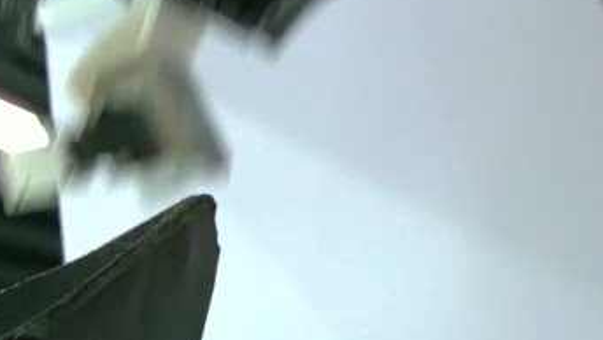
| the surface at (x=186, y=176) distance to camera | 27.8 cm |
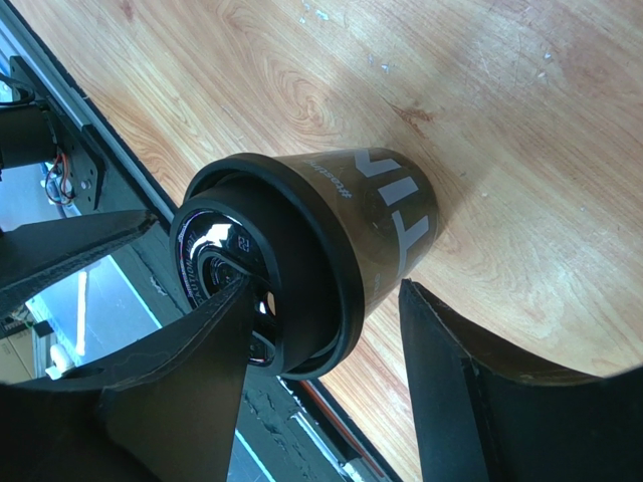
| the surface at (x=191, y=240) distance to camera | 15.9 cm |
